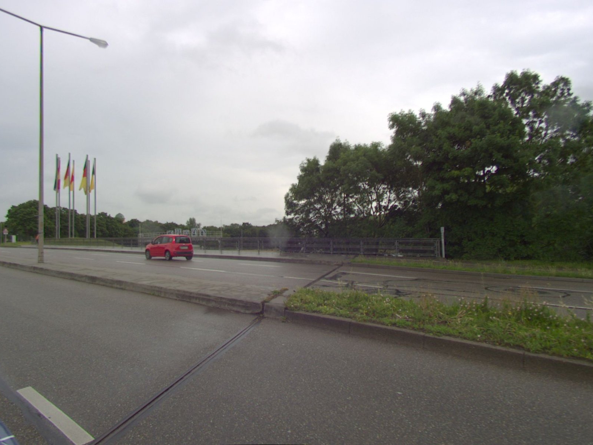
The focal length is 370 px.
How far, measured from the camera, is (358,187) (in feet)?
79.8

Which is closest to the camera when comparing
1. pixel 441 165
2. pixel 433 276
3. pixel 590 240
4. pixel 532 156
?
pixel 433 276

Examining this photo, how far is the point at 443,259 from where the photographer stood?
20114mm

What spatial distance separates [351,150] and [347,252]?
7.08 metres

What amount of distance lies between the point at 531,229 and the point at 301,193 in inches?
502

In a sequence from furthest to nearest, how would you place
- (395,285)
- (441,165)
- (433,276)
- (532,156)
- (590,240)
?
1. (590,240)
2. (441,165)
3. (532,156)
4. (433,276)
5. (395,285)

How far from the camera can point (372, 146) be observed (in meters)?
22.3

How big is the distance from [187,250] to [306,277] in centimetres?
951

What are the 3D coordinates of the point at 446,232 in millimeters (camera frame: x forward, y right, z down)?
(21414, 8354, 528)

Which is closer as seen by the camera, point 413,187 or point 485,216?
point 485,216

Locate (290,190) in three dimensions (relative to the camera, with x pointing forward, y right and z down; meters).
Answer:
(29.62, -0.48, -2.48)

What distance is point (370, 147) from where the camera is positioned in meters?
24.0

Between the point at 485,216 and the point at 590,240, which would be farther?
the point at 590,240

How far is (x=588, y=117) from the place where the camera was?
1776cm

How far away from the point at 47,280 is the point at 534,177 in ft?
67.7

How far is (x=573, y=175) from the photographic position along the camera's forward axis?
18.0m

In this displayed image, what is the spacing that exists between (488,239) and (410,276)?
8.13 m

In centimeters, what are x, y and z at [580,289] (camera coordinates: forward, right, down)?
(1084, 784, 180)

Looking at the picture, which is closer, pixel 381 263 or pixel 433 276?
pixel 433 276

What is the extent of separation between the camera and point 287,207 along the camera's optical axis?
3084 cm

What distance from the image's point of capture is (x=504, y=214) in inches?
774

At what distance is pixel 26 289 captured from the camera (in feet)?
32.0

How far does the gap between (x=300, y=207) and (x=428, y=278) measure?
15.9m
